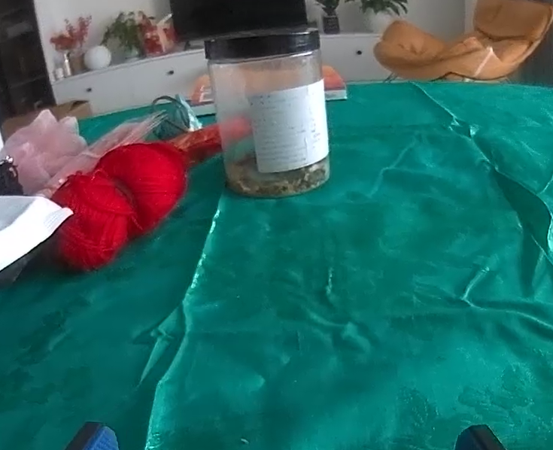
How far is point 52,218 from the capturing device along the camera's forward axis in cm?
24.3

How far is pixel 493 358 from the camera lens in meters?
0.179

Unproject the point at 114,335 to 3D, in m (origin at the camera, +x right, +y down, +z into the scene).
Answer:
(-0.084, 0.055, 0.224)

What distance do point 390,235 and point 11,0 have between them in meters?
3.666

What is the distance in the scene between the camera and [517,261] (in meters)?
0.242

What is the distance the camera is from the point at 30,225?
225mm

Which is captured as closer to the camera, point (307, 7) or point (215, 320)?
point (215, 320)

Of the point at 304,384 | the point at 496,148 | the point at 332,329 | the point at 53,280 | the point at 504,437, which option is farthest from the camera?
the point at 496,148

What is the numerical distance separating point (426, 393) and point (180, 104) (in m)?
0.425

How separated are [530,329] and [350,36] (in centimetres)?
291.8

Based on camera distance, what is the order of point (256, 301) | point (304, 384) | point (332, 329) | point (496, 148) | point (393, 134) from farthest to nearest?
point (393, 134) → point (496, 148) → point (256, 301) → point (332, 329) → point (304, 384)

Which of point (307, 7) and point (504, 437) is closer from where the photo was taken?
point (504, 437)

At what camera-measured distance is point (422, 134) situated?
45.3cm

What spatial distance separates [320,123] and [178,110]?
0.696ft

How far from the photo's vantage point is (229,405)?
175 millimetres

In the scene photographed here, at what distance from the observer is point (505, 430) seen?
0.145 meters

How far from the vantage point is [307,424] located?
0.162m

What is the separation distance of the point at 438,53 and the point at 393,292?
6.871ft

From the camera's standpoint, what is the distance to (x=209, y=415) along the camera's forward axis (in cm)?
17.1

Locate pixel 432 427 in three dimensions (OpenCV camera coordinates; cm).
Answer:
(5.8, 7.3, 15.3)

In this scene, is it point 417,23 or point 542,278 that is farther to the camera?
point 417,23

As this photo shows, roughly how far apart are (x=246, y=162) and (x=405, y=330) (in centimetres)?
19.0

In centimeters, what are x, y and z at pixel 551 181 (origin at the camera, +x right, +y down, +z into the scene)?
(22.5, -4.4, 33.7)
